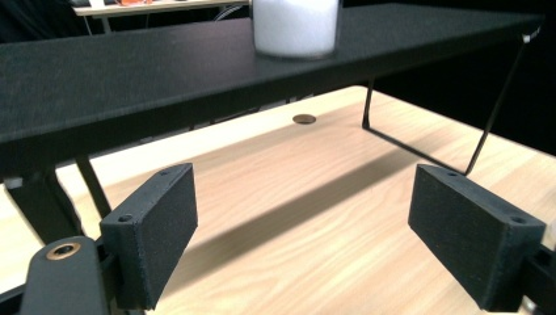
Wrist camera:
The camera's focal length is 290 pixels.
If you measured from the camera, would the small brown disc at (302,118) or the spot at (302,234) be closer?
spot at (302,234)
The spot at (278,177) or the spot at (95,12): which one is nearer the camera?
spot at (278,177)
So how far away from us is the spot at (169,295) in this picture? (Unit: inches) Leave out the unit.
9.3
